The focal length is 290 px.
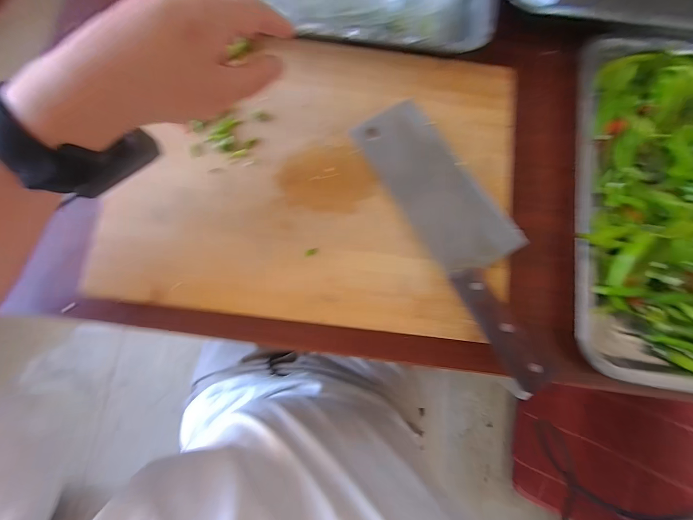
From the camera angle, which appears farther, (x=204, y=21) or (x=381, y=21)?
(x=381, y=21)

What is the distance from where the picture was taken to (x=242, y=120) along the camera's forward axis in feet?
0.997

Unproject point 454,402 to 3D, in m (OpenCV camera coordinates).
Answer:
(0.372, 0.489, 1.013)

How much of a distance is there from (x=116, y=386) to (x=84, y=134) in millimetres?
1190

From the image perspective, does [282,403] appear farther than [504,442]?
No

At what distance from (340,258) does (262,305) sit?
0.285 feet

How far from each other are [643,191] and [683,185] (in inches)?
1.77

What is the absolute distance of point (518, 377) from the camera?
256mm

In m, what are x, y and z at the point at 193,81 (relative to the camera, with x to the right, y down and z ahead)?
(-0.104, -0.122, 0.201)

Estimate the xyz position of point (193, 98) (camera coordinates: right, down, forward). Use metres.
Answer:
(-0.109, -0.115, 0.210)

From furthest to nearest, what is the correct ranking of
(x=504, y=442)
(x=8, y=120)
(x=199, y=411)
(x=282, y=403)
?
1. (x=504, y=442)
2. (x=199, y=411)
3. (x=282, y=403)
4. (x=8, y=120)

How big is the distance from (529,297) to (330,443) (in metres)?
0.264

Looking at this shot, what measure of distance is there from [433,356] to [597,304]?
0.166 meters

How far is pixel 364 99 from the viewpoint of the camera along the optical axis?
326mm

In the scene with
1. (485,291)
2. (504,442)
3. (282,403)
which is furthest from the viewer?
(504,442)

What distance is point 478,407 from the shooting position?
40.18 inches

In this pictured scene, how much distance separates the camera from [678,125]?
320 mm

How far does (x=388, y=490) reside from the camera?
10.20 inches

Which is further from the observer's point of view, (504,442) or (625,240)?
(504,442)

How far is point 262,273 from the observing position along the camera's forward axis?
28.4cm

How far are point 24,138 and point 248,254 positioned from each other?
16.2 centimetres

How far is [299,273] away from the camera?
28.5 cm

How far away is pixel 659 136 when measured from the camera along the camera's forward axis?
316 mm
